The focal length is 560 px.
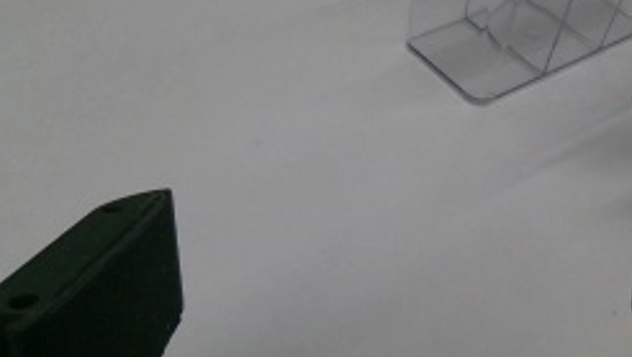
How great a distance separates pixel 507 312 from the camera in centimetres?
18.8

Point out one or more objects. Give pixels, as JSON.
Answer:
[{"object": "clear divided box", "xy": [527, 3]}]

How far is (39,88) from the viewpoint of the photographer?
0.889 feet

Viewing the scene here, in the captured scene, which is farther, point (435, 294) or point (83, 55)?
point (83, 55)

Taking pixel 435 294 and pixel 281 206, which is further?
pixel 281 206

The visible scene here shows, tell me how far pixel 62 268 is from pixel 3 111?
0.702 ft

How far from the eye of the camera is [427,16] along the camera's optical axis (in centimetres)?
26.7

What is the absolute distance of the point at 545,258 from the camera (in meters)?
0.202

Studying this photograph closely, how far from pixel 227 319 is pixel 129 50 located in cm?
16.1

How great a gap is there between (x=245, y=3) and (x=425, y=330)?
20.9 cm

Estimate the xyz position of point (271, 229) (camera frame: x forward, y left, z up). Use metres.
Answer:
(0.215, 0.017, -0.020)

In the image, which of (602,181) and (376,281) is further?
(602,181)

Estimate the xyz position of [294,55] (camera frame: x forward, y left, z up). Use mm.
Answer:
(285, 10, 61)

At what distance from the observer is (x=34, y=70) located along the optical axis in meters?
0.279

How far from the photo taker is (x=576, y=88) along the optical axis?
267 millimetres

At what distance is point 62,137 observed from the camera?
0.250 meters

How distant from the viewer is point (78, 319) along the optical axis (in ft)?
0.243

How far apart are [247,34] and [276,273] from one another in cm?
14.5
